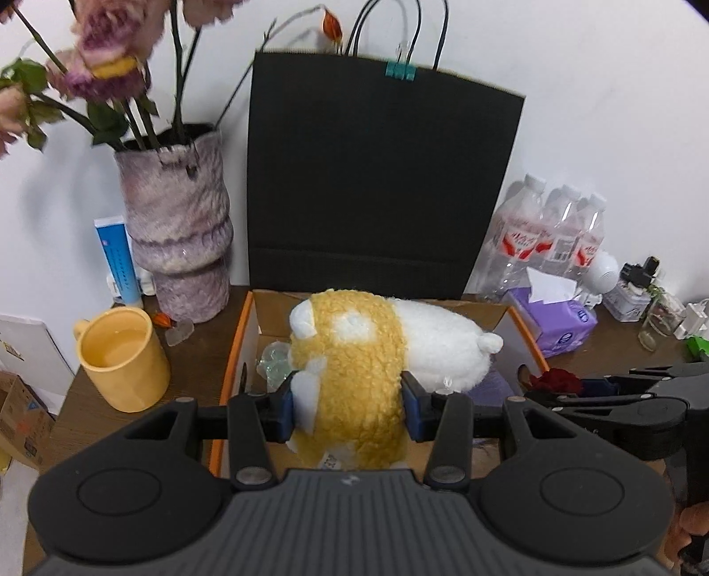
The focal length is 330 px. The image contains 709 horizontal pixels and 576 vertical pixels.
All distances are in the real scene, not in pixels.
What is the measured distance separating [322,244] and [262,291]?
0.09 m

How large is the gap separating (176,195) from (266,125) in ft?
0.38

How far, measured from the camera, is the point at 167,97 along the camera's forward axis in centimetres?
31.6

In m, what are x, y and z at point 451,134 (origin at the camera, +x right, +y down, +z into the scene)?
(0.093, -0.153, 0.272)

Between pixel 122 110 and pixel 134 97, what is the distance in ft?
0.22

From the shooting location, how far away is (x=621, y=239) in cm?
49.8

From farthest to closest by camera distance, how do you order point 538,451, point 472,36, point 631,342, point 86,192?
point 631,342 > point 86,192 > point 472,36 > point 538,451

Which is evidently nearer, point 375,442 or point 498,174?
point 375,442

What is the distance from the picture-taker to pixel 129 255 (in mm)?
363

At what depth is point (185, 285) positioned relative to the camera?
0.37 meters

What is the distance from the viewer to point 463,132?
0.27m

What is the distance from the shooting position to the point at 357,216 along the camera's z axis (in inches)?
12.69

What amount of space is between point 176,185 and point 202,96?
0.14m

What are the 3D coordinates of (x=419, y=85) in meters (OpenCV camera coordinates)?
(0.060, -0.188, 0.246)

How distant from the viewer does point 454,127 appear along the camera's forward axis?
26.8cm

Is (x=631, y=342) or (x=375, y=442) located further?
(x=631, y=342)

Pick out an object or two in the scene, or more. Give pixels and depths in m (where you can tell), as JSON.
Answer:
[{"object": "flowers", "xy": [102, 40]}, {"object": "box", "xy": [248, 319], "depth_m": 0.339}, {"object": "plush toy", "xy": [354, 377], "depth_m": 0.125}]

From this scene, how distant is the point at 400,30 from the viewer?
0.959 ft
